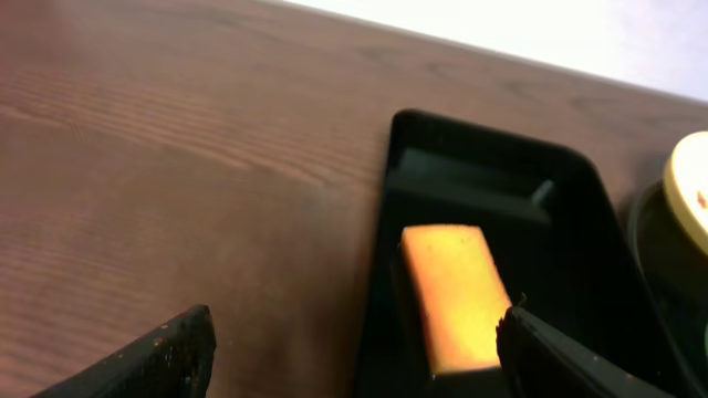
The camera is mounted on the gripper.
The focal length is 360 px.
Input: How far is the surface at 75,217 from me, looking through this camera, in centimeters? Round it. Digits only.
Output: 24
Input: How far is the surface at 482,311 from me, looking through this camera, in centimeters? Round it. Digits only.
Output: 22
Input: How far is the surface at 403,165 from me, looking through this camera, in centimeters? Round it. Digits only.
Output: 33
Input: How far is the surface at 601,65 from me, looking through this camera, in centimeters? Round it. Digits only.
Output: 53
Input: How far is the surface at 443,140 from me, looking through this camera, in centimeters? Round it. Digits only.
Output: 33
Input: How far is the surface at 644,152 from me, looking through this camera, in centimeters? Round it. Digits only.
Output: 42
